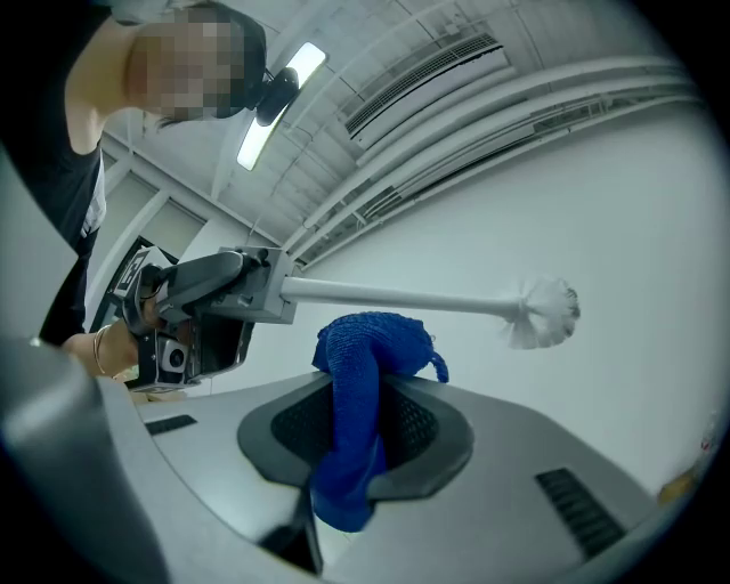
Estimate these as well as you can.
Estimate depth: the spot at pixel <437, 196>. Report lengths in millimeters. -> 1277 millimeters
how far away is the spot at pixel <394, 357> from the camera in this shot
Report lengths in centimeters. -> 8.9 centimeters
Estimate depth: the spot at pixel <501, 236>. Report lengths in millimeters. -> 774 millimeters
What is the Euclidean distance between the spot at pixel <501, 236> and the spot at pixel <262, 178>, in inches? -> 91.6 inches
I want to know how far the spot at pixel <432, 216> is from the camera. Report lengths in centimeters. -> 121.9 centimeters
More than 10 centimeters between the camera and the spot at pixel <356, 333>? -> Nope
